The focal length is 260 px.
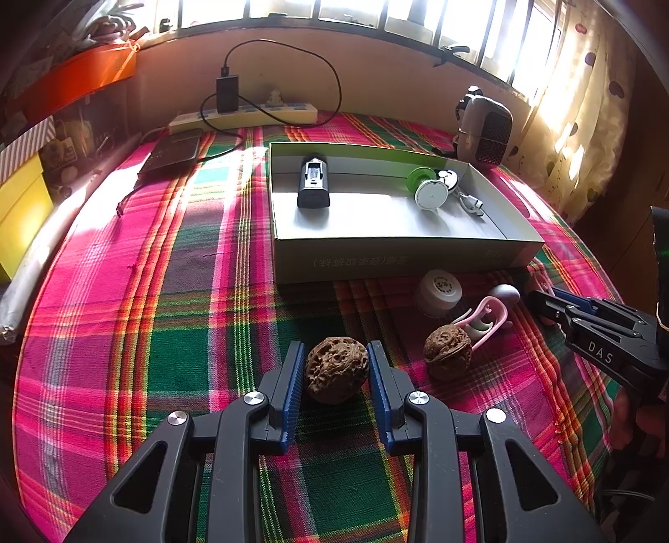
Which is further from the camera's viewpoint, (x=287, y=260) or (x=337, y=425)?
(x=287, y=260)

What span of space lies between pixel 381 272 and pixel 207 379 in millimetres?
121

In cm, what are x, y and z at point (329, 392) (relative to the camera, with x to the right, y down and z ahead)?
(-0.2, 4.6, 10.3)

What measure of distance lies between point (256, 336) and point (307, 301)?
0.04 m

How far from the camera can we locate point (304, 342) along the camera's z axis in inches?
5.27

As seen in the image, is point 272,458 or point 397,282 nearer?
point 272,458

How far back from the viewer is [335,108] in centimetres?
47.2

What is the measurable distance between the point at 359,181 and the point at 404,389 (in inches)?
8.63

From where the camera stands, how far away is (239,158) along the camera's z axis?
0.26 meters

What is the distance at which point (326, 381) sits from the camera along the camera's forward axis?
101mm

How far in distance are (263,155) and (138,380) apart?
266 millimetres

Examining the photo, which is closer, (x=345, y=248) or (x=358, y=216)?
(x=345, y=248)

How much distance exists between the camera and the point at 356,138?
35.3 cm

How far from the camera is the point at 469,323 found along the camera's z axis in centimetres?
13.8

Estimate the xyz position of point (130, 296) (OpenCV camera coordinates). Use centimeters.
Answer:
(-13.6, 0.8, 13.2)

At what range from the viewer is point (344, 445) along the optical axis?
102 millimetres

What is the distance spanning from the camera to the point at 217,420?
0.07 m
